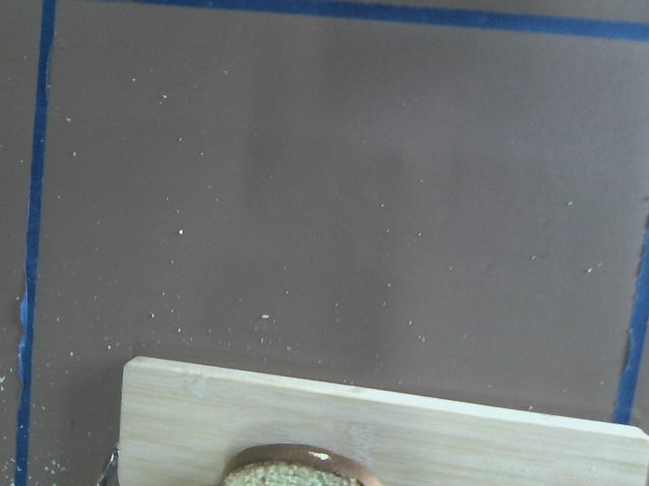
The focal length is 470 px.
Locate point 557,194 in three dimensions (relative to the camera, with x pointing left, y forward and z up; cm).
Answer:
(-14.3, 28.9, 2.9)

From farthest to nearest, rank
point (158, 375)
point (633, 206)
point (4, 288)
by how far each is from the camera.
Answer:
point (4, 288)
point (158, 375)
point (633, 206)

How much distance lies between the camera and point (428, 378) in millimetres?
309

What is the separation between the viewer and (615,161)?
284mm

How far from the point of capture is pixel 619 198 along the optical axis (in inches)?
11.23

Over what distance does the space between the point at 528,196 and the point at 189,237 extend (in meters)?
0.222

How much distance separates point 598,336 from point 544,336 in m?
0.033

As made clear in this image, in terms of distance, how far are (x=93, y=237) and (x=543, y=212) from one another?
0.300m

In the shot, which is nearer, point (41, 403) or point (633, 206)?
point (633, 206)

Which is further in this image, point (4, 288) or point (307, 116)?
point (4, 288)

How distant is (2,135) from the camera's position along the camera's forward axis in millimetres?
328

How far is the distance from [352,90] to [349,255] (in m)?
0.106

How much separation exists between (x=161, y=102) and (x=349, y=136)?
12.8 centimetres

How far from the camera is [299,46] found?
299 millimetres

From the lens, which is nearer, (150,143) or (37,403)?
(150,143)

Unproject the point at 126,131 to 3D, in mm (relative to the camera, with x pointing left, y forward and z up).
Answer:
(135, 318, 75)

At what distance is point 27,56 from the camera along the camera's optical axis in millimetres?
321

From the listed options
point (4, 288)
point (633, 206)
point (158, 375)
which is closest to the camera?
point (633, 206)

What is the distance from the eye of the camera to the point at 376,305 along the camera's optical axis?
1.014 feet

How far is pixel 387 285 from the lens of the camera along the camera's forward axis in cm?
30.7

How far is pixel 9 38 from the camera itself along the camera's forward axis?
32.1 centimetres

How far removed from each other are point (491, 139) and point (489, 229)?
5.6cm

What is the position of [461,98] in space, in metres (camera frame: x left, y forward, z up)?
(-0.084, 0.290, 0.089)
